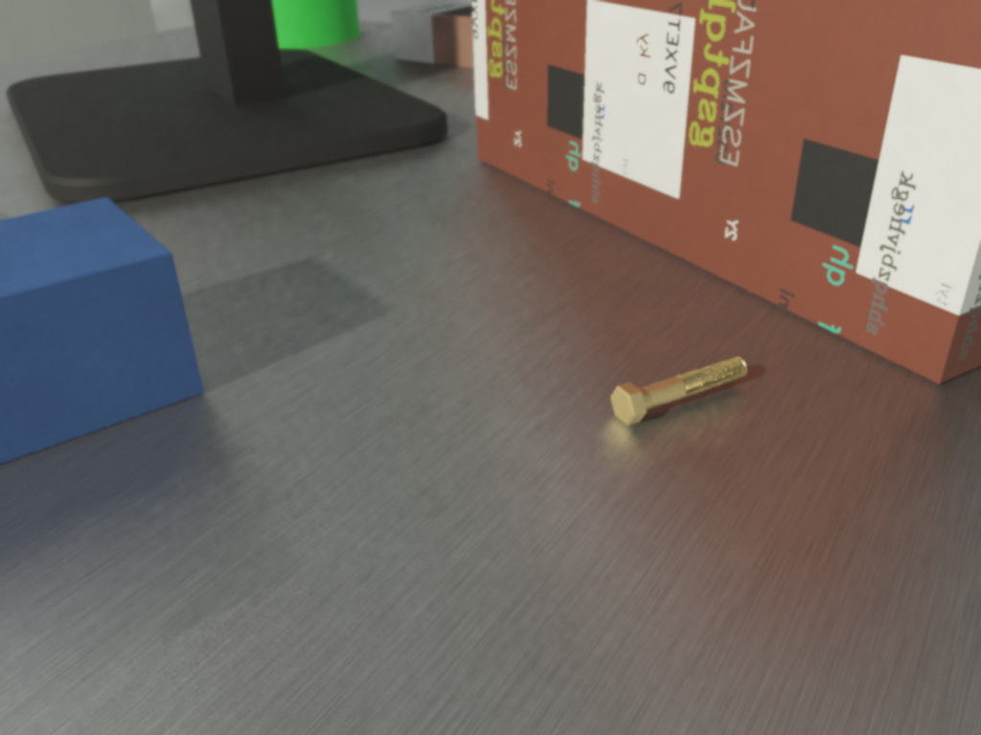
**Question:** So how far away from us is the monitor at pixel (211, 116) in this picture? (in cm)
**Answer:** ~38.9 centimeters

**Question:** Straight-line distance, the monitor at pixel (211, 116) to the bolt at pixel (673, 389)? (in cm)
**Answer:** ~28.6 centimeters

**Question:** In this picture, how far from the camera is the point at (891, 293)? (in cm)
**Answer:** ~20.1 centimeters

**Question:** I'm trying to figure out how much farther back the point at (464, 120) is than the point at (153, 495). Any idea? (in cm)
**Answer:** ~24.1 centimeters

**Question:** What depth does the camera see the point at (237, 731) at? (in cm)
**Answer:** ~12.3 centimeters

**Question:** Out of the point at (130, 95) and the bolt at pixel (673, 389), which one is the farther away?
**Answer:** The point at (130, 95)

